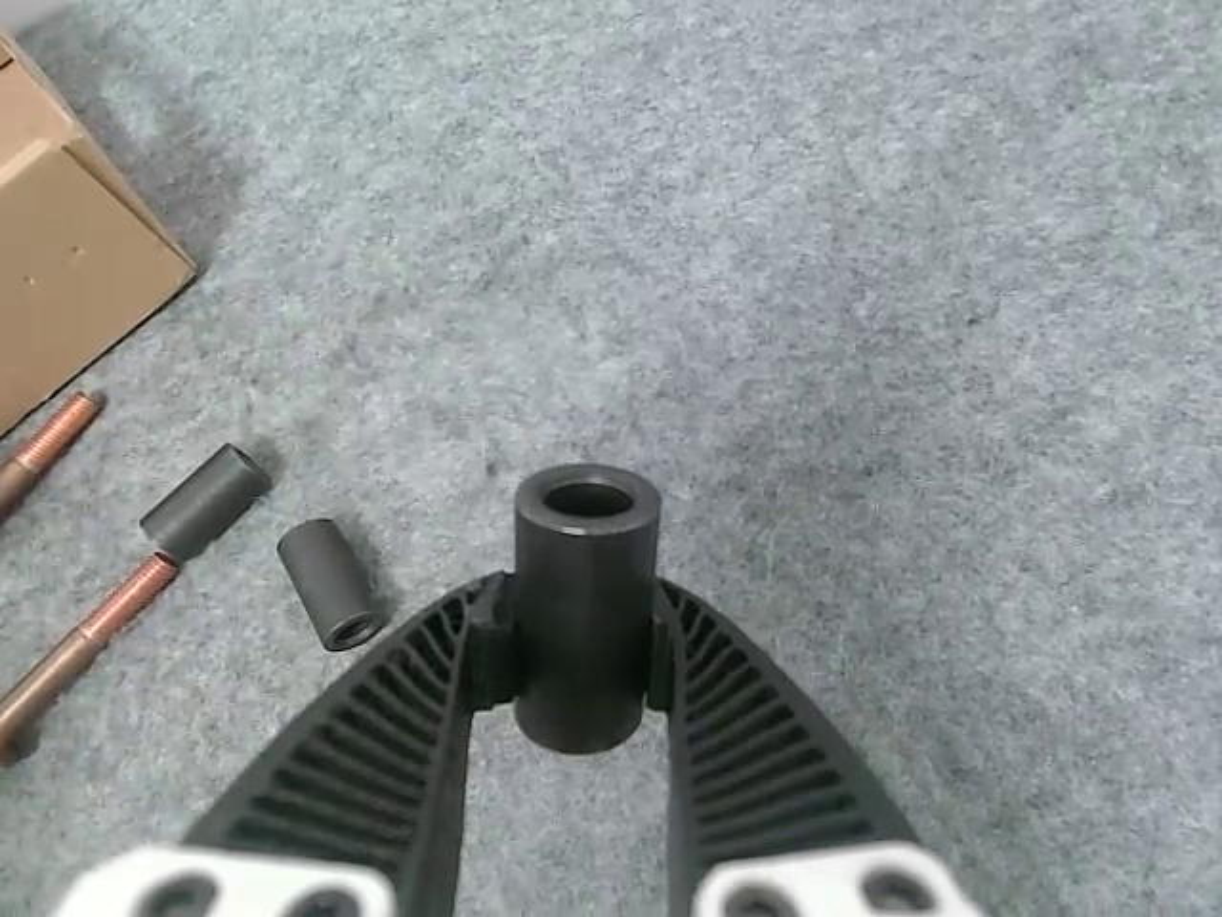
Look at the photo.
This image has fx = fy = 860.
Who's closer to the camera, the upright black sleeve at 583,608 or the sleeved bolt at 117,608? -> upright black sleeve
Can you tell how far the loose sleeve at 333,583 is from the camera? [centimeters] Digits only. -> 23.5
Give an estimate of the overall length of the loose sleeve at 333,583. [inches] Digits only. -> 1.5
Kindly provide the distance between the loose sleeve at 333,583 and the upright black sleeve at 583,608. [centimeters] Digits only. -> 14.1
